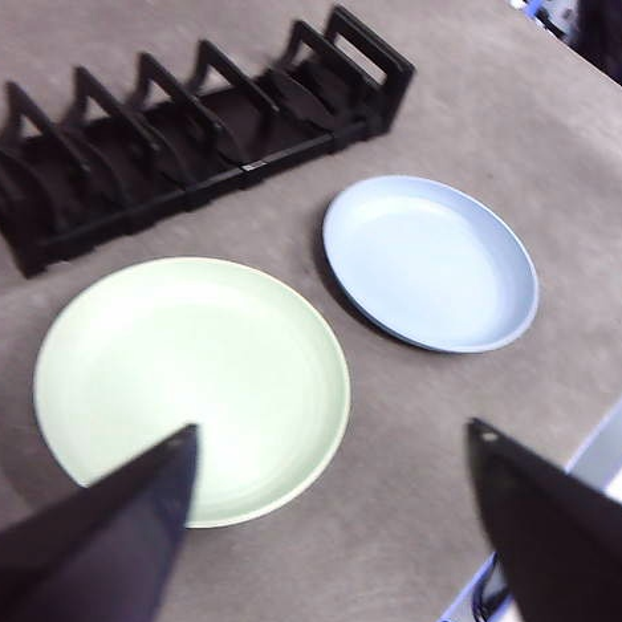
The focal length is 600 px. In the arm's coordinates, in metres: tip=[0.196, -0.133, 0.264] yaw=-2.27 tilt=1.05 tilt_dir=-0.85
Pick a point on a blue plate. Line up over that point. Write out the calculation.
Blue plate: at (430, 261)
Going straight down, the gripper lands: below the picture
Offset right in the picture ≈ 0.154 m
Offset up in the picture ≈ 0.322 m
Picture right, in the arm's axes = (cos(yaw), sin(yaw)) = (cos(-2.27), sin(-2.27)) = (-0.644, -0.765)
Picture up, in the arm's axes = (-sin(yaw), cos(yaw)) = (0.765, -0.644)
Move = offset right × picture right + offset up × picture up = 0.154 × (-0.644, -0.765) + 0.322 × (0.765, -0.644) = (0.147, -0.325) m
Goal = tip + move = (0.196, -0.133) + (0.147, -0.325) = (0.343, -0.458) m
Length of the move = √(0.147² + (-0.325)²) = 0.357 m
Lined up to begin with (within 0.02 m)? 0.357 ≥ 0.02, so no
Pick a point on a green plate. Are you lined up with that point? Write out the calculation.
Green plate: at (191, 383)
Going straight down, the gripper lands: below the picture
Offset right in the picture ≈ -0.038 m
Offset up in the picture ≈ 0.162 m
Picture right, in the arm's axes = (cos(yaw), sin(yaw)) = (cos(-2.27), sin(-2.27)) = (-0.644, -0.765)
Picture up, in the arm's axes = (-sin(yaw), cos(yaw)) = (0.765, -0.644)
Move = offset right × picture right + offset up × picture up = -0.038 × (-0.644, -0.765) + 0.162 × (0.765, -0.644) = (0.148, -0.075) m
Goal = tip + move = (0.196, -0.133) + (0.148, -0.075) = (0.344, -0.208) m
Length of the move = √(0.148² + (-0.075)²) = 0.166 m
Lined up (within 0.02 m)? 0.166 ≥ 0.02, so no
